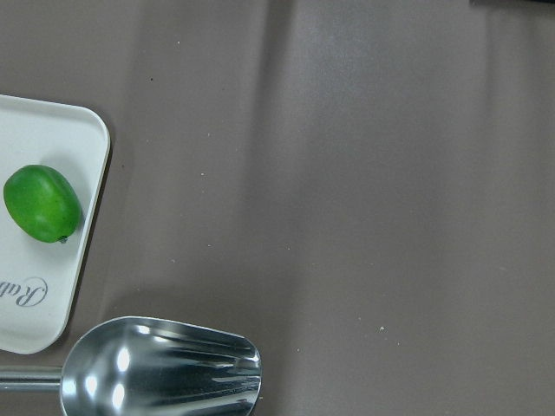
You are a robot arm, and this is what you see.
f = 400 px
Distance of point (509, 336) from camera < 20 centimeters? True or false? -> false
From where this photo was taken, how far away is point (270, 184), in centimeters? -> 35.6 centimeters
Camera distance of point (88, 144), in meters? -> 0.372 meters
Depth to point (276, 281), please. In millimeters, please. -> 344 millimeters
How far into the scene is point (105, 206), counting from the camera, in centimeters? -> 36.5 centimeters
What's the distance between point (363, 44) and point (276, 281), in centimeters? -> 22.8 centimeters
